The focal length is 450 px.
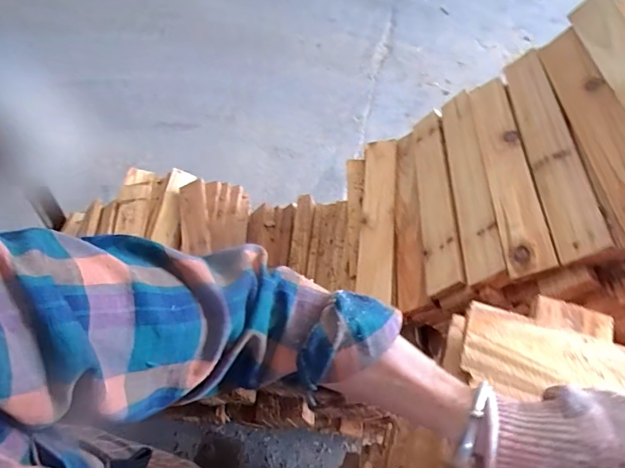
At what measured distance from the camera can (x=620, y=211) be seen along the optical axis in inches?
24.88

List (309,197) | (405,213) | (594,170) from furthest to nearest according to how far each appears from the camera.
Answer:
(309,197)
(405,213)
(594,170)

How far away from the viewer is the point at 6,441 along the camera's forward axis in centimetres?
20.3

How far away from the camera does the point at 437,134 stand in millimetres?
1018

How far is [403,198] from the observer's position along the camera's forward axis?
1.001m

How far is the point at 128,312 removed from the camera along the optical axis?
24.9cm

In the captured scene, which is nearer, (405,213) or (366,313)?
(366,313)

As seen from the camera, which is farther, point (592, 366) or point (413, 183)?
point (413, 183)

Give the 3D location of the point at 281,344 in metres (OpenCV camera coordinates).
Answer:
(-0.022, 0.077, 0.317)

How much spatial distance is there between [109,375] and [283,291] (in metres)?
0.127

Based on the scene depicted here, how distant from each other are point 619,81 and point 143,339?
0.786 metres

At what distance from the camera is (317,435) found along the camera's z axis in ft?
5.225

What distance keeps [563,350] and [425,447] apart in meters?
0.165

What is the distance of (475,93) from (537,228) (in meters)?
0.389

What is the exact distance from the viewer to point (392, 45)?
8.915ft

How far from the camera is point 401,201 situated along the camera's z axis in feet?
3.245

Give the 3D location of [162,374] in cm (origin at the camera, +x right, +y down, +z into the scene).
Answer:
(-9.0, 8.4, 27.3)

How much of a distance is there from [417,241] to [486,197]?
0.160 m

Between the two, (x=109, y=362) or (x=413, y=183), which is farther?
(x=413, y=183)

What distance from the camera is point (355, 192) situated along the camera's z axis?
110.3 cm

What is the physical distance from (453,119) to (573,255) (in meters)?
0.450

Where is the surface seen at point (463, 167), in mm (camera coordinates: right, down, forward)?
(299, -133, 900)

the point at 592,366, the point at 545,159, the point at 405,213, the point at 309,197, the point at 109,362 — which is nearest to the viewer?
the point at 109,362
